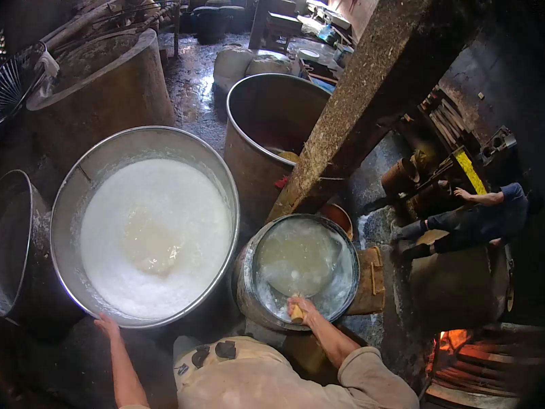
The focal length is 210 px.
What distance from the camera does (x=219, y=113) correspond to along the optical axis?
1.864 metres

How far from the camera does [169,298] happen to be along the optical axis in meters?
0.669

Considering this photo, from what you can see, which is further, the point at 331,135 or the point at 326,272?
the point at 326,272

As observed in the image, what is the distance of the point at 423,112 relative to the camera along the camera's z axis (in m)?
1.857

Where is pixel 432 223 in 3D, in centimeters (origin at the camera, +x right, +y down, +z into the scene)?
(118.0, 13.4, 121.3)

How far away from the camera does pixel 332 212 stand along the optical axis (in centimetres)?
128.7

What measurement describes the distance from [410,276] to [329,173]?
1.543 meters

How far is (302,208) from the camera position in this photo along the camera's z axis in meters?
0.805

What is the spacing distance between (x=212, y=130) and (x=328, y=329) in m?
1.754

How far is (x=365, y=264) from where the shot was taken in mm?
990

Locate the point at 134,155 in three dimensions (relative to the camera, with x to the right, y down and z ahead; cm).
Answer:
(-64.3, -23.3, 81.2)

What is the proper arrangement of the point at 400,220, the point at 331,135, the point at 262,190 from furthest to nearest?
the point at 400,220
the point at 262,190
the point at 331,135

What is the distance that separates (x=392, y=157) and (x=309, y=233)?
217.8cm

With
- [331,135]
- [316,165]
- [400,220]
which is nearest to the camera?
[331,135]

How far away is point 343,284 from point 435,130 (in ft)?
7.195

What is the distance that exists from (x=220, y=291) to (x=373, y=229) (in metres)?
1.400

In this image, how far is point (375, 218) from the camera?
177.9 cm

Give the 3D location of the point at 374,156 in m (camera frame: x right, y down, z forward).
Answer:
(1.148, -0.543, 2.124)

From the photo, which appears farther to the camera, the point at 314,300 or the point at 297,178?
the point at 297,178

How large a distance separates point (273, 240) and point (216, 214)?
0.295 meters

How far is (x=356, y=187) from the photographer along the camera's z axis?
1.882 m

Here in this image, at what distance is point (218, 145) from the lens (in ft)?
5.576

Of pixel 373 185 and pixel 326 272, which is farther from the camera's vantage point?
pixel 373 185
